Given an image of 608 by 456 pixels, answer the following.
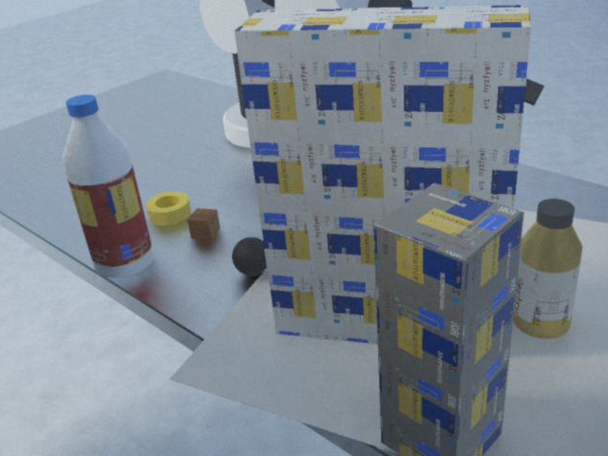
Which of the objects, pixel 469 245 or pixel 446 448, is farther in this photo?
pixel 446 448

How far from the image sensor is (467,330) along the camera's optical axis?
41.9 centimetres

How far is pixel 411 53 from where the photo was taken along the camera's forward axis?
0.479m

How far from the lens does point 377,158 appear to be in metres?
0.529

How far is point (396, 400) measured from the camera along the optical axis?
49.5cm

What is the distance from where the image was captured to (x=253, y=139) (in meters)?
0.548

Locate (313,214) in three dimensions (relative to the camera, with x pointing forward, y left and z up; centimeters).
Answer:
(57.2, -0.8, 1.2)

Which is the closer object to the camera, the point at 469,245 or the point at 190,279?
the point at 469,245

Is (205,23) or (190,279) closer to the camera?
(190,279)

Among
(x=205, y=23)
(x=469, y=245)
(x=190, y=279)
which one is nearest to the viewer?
(x=469, y=245)

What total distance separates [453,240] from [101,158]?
0.424m

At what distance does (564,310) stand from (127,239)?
0.456 metres

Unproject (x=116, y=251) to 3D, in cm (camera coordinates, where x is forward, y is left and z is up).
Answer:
(74.6, 20.8, -2.6)

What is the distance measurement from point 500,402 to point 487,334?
0.293 feet

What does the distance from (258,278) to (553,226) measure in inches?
12.43

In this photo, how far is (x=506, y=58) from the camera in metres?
0.464

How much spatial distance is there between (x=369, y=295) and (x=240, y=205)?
324 mm

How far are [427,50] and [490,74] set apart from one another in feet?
0.154

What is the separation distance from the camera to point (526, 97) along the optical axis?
2.334 feet

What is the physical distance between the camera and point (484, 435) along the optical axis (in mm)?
505

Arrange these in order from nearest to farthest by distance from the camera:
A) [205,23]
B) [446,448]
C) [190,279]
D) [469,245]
[469,245] < [446,448] < [190,279] < [205,23]

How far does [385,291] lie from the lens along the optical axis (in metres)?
0.449

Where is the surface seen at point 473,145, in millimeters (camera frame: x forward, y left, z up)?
(504, -127, 61)
